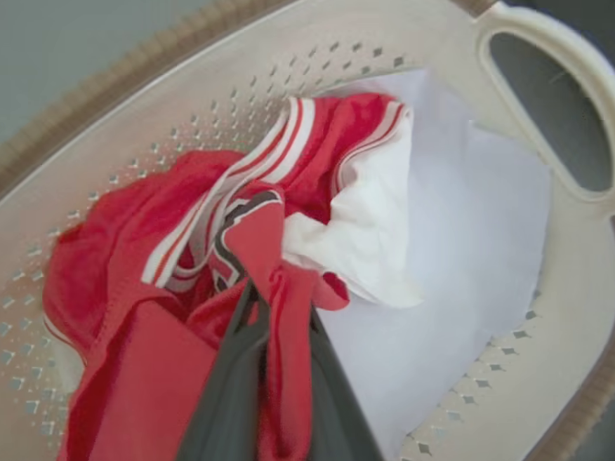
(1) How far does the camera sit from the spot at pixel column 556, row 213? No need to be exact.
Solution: 20 cm
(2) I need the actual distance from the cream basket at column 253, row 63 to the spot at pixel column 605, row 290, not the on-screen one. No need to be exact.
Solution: 21 cm
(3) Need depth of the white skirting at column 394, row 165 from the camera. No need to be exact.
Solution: No white skirting in this image
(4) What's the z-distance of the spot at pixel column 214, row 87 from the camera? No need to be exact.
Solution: 18 cm
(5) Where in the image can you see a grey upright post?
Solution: No grey upright post in view
